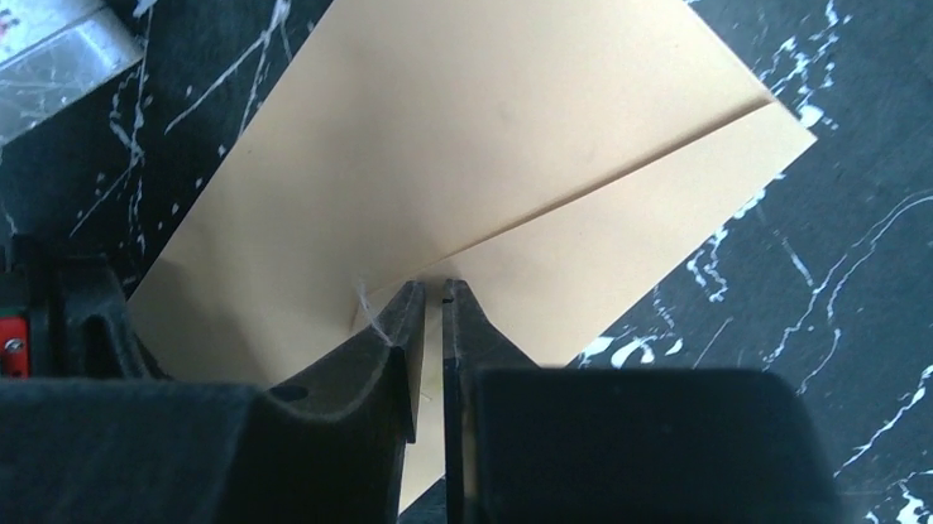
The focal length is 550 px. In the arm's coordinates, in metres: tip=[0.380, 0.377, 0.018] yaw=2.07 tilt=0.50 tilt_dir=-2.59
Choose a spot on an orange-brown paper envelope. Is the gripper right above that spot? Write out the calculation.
Orange-brown paper envelope: at (517, 131)
Spot straight below the gripper: (432, 289)
Gap right in the image ≈ 0.022 m
Gap up in the image ≈ 0.044 m
Image right, in the arm's axes = (cos(yaw), sin(yaw)) = (cos(2.07), sin(2.07)) = (-0.479, 0.878)
Image up, in the arm's axes = (-sin(yaw), cos(yaw)) = (-0.878, -0.479)
Move = gap right · image right + gap up · image up = 0.022 · (-0.479, 0.878) + 0.044 · (-0.878, -0.479) = (-0.049, -0.002) m
New position = tip + move = (0.380, 0.377) + (-0.049, -0.002) = (0.331, 0.375) m
Distance to move = √((-0.049)² + (-0.002)²) = 0.049 m
Lined up (within 0.02 m)? 0.049 ≥ 0.02, so no
